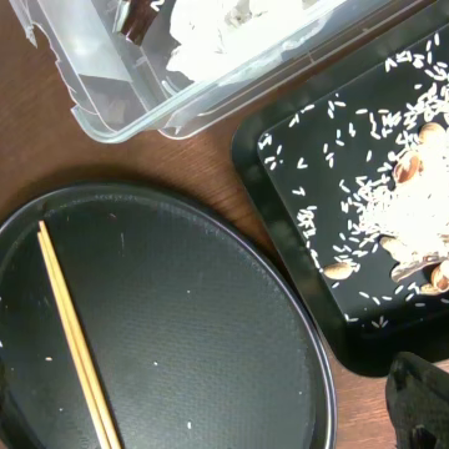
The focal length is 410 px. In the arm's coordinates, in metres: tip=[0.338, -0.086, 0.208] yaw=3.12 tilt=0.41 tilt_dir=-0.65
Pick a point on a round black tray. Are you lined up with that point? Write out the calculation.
Round black tray: at (210, 354)
Where the gripper would land: (294, 220)
Gap right in the image: about -0.063 m
Gap up in the image: about -0.118 m
Image right, in the arm's axes = (cos(yaw), sin(yaw)) = (cos(3.12), sin(3.12)) = (-1.000, 0.022)
Image up, in the arm's axes = (-sin(yaw), cos(yaw)) = (-0.022, -1.000)
Move = gap right * image right + gap up * image up = -0.063 * (-1.000, 0.022) + (-0.118) * (-0.022, -1.000) = (0.066, 0.117) m
Target = tip + move = (0.338, -0.086) + (0.066, 0.117) = (0.404, 0.031) m
Distance to move = sqrt(0.066^2 + 0.117^2) = 0.134 m
Lined up (within 0.02 m)? 0.134 >= 0.02, so no
